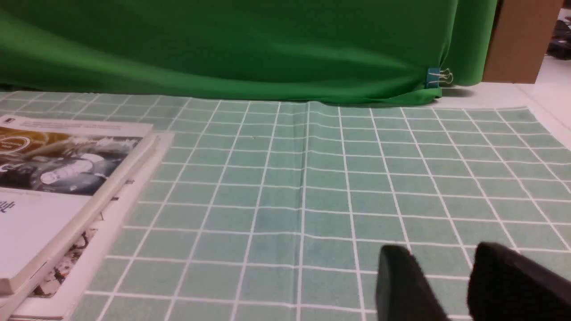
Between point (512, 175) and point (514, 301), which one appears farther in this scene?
point (512, 175)

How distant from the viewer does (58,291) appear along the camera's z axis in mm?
308

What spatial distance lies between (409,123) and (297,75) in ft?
0.610

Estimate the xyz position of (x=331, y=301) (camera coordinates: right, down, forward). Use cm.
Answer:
(2.9, 10.2, 31.0)

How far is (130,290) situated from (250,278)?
0.091m

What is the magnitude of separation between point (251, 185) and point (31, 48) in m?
0.438

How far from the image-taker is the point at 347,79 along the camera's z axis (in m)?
0.627

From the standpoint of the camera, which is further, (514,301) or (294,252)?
(294,252)

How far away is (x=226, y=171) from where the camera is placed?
1.514 ft

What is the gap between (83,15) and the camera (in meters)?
0.599

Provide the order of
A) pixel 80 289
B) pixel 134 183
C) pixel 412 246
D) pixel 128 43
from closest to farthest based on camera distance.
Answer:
pixel 80 289 < pixel 412 246 < pixel 134 183 < pixel 128 43

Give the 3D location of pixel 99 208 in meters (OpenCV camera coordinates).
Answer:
(-0.179, 0.037, 0.374)

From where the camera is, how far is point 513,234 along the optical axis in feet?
1.247

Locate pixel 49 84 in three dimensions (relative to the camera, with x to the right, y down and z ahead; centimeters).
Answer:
(-38.4, -13.1, 63.9)

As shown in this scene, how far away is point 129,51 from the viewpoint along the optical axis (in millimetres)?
623

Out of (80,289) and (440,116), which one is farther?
(440,116)

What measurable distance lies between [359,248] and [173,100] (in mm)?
399

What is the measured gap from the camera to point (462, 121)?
58.0cm

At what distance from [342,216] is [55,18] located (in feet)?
1.725

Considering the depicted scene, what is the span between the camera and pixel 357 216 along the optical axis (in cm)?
39.8

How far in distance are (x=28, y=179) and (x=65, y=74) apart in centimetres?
30.9

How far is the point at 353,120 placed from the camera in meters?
0.578

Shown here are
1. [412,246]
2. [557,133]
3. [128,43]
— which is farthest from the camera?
[128,43]
